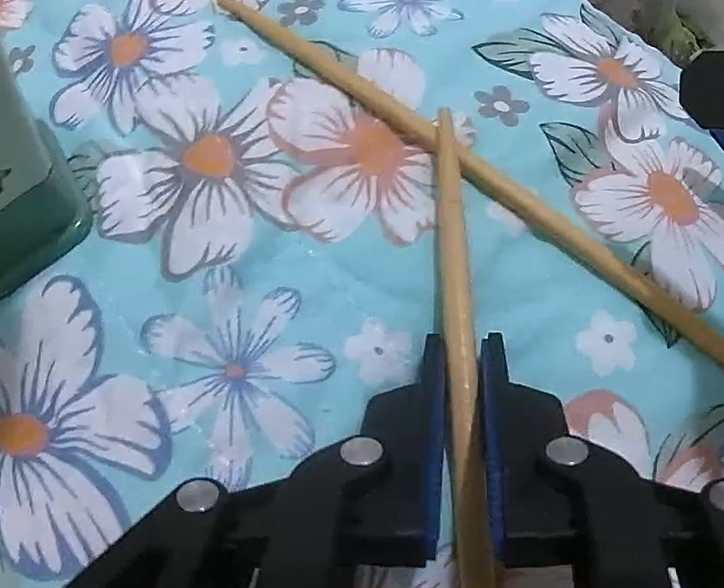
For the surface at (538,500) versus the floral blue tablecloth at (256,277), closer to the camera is the surface at (538,500).
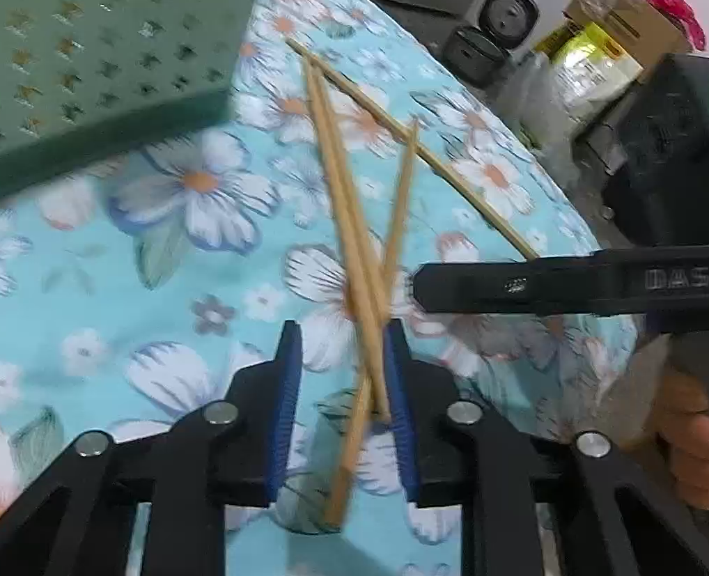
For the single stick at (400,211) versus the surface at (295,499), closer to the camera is the surface at (295,499).
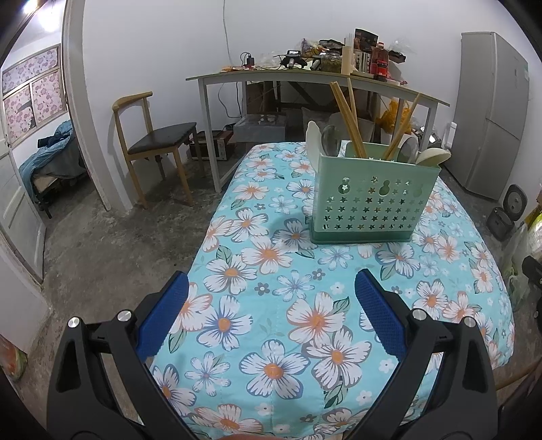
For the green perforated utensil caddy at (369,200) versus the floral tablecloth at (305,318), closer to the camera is the floral tablecloth.
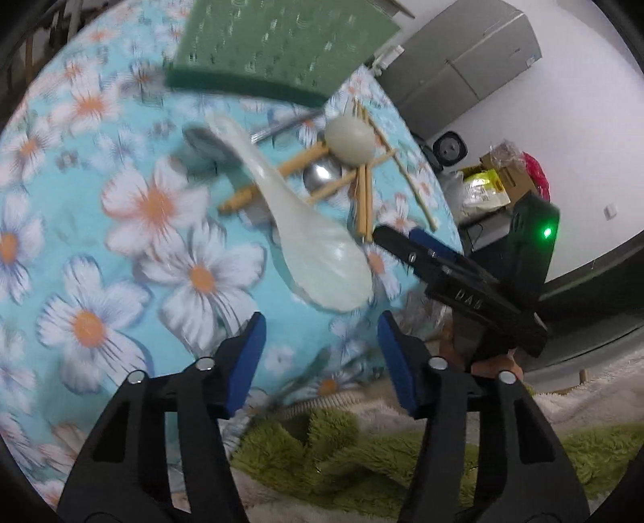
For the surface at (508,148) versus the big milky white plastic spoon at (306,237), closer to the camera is the big milky white plastic spoon at (306,237).
